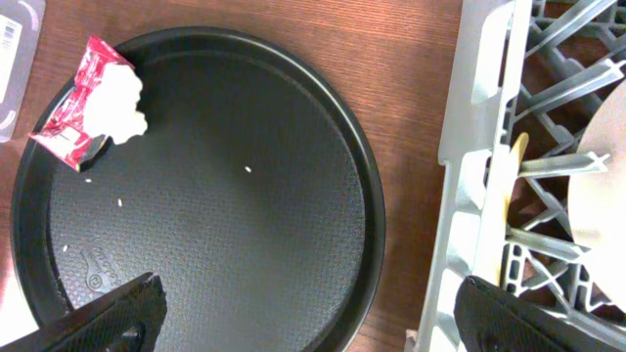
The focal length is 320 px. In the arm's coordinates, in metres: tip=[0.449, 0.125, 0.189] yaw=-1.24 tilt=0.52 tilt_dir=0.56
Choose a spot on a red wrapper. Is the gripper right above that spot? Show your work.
Red wrapper: at (74, 147)
Spot straight below the gripper: (339, 229)
Error right in the image ≈ -0.257 m
Error up in the image ≈ 0.078 m
Image right, in the arm's axes = (cos(yaw), sin(yaw)) = (cos(-1.24), sin(-1.24)) = (0.325, -0.946)
Image up, in the arm's axes = (-sin(yaw), cos(yaw)) = (0.946, 0.325)
Move = error right · image right + error up · image up = -0.257 · (0.325, -0.946) + 0.078 · (0.946, 0.325) = (-0.010, 0.268) m
New position = tip + move = (0.449, 0.125) + (-0.010, 0.268) = (0.439, 0.393) m
Length of the move = √((-0.010)² + 0.268²) = 0.268 m
Lined up (within 0.02 m)? 0.268 ≥ 0.02, so no
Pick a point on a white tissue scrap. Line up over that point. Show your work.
White tissue scrap: at (113, 118)
Spot straight below the gripper: (339, 229)
Error right in the image ≈ -0.205 m
Error up in the image ≈ 0.100 m
Image right, in the arm's axes = (cos(yaw), sin(yaw)) = (cos(-1.24), sin(-1.24)) = (0.325, -0.946)
Image up, in the arm's axes = (-sin(yaw), cos(yaw)) = (0.946, 0.325)
Move = error right · image right + error up · image up = -0.205 · (0.325, -0.946) + 0.100 · (0.946, 0.325) = (0.028, 0.226) m
New position = tip + move = (0.449, 0.125) + (0.028, 0.226) = (0.477, 0.351) m
Length of the move = √(0.028² + 0.226²) = 0.228 m
Lined up already (within 0.02 m)? 0.228 ≥ 0.02, so no
